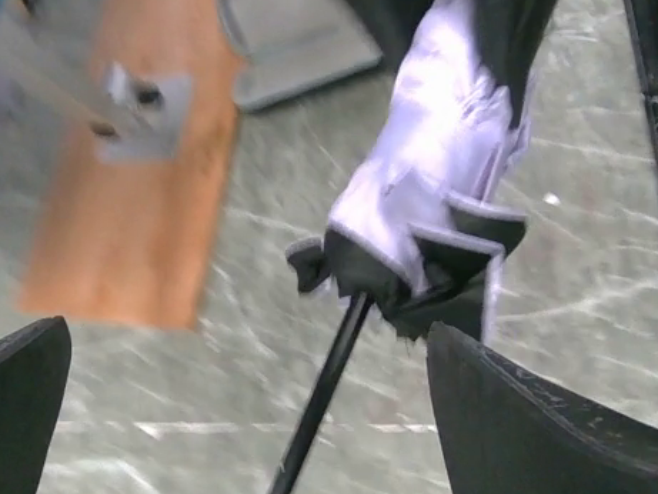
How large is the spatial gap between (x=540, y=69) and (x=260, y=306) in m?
0.312

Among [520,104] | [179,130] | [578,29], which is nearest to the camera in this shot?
[520,104]

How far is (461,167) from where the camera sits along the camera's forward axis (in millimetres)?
261

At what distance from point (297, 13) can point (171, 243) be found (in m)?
0.258

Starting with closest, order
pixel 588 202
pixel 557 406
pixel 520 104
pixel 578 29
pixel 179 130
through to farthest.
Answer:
pixel 557 406 → pixel 520 104 → pixel 588 202 → pixel 578 29 → pixel 179 130

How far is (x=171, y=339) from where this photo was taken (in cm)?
55.8

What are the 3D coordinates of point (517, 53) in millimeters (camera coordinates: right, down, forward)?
(78, -81, 269)

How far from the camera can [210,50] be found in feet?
2.145

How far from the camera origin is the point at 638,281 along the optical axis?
457mm

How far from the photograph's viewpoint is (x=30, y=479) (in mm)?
119

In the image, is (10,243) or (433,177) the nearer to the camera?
(433,177)

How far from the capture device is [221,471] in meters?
0.499

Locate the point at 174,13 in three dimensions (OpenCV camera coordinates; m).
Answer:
(-0.176, -0.264, 0.692)

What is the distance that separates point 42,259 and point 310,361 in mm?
325

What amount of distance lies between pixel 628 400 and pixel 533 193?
0.168 meters

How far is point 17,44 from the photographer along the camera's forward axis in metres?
0.473

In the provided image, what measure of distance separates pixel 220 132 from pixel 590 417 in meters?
0.556

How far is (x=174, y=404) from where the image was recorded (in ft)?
1.751

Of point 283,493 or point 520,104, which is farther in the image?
point 520,104

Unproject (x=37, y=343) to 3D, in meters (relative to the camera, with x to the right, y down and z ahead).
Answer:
(-0.061, 0.020, 0.123)

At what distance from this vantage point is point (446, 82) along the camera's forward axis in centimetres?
26.5

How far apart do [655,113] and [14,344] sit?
50.6 cm

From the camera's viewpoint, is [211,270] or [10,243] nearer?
[211,270]
